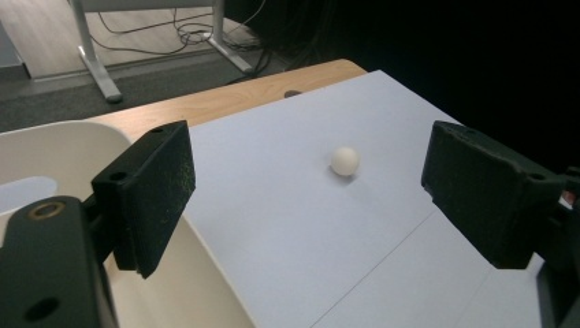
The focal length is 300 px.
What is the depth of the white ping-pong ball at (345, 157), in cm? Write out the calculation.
Actual span ≈ 3.9 cm
Edge pixels: (345, 146), (345, 175)
Span in pixels = 175 - 146 = 29 px
Depth = focal length · actual span / span in pixels = 300 · 3.9 / 29 = 40.3 cm
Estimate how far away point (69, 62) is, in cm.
160.6
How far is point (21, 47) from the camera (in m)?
1.606
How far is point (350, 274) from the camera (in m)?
0.318
